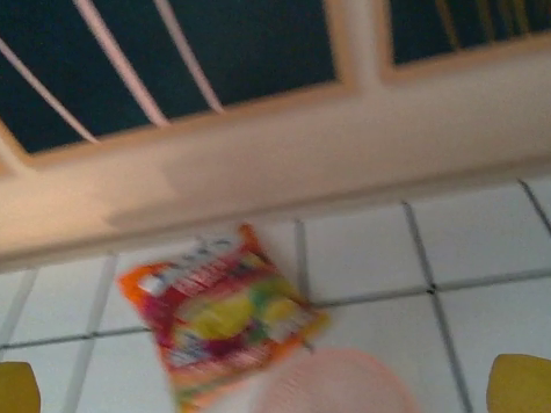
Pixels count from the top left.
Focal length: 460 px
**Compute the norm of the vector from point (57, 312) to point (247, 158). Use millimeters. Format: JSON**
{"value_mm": 241}

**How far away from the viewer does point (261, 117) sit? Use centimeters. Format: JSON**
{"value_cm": 41.1}

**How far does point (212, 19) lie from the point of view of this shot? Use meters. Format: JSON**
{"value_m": 0.350}

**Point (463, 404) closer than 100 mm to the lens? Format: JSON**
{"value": false}

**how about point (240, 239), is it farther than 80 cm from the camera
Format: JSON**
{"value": false}

